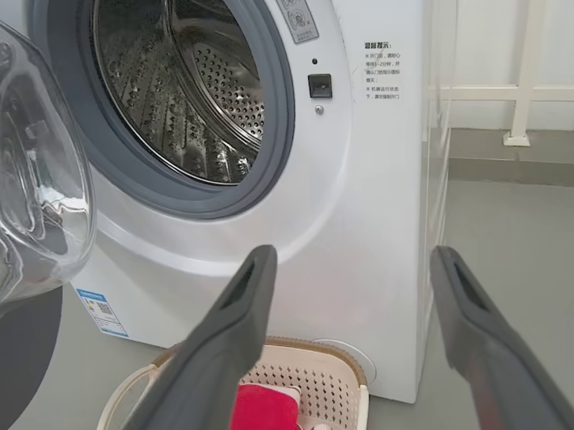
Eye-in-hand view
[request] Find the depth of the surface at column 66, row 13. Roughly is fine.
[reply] 494 millimeters.
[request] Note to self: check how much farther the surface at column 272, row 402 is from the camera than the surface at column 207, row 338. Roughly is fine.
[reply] 429 millimeters.
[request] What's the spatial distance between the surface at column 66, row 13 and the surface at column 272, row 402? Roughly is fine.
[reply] 539 millimeters.
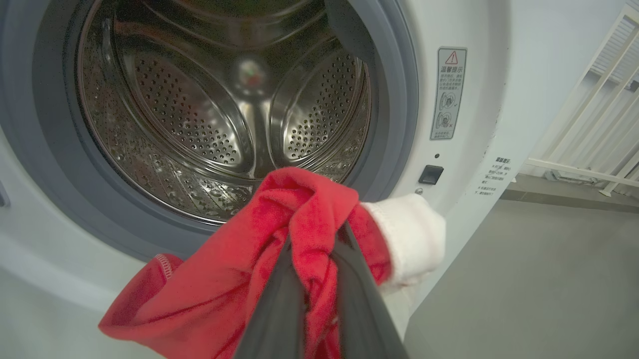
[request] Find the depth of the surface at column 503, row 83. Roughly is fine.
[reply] 183 millimeters.
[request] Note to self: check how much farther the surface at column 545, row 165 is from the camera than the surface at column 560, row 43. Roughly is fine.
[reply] 1182 millimeters.
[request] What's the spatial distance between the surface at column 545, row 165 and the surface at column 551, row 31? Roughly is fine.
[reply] 1644 millimeters.
